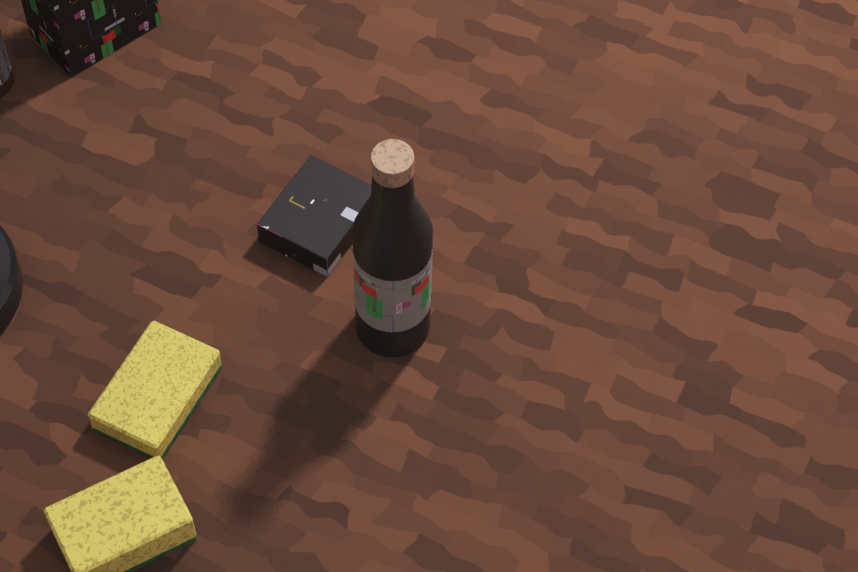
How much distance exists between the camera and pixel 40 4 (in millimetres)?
1486

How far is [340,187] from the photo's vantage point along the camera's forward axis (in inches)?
57.05

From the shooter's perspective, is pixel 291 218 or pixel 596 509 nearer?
pixel 596 509

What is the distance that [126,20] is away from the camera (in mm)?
1537

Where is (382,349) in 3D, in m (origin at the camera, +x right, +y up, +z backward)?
(-0.037, -0.050, -1.387)

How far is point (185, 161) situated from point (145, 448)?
0.283 meters

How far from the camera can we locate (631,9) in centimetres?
159.4

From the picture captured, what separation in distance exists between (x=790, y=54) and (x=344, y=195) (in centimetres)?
43.5

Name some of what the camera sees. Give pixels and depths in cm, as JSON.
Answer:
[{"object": "box", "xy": [315, 215], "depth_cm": 143.3}]

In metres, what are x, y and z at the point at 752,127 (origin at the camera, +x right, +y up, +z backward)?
(0.282, 0.139, -1.525)

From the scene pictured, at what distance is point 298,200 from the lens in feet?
4.728

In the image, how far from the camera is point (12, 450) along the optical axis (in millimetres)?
1347

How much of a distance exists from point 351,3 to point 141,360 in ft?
1.383

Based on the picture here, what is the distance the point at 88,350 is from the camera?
4.575 feet

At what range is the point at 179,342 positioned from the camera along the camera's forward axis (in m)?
1.369

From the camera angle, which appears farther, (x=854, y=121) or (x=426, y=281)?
(x=854, y=121)

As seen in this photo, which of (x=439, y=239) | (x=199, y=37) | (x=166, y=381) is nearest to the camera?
(x=166, y=381)

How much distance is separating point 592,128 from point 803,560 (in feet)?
1.402
